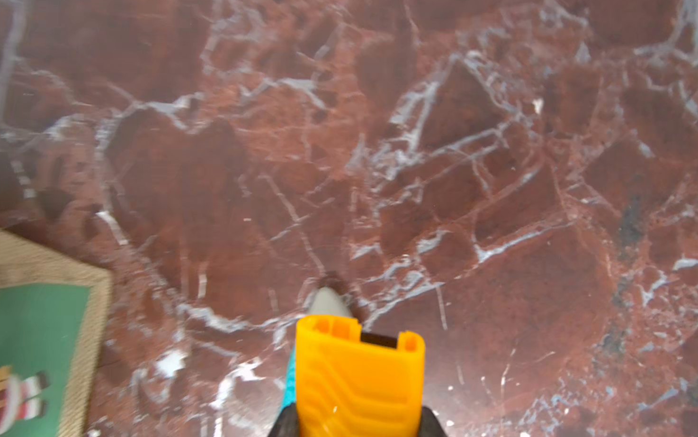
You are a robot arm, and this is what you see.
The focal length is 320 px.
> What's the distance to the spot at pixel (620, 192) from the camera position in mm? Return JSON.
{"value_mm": 154}
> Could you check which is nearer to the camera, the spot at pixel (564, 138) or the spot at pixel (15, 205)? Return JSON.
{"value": "spot at pixel (564, 138)"}
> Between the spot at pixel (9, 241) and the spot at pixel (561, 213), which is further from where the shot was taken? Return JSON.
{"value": "spot at pixel (9, 241)"}
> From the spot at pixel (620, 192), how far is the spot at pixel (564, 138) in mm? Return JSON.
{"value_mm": 36}
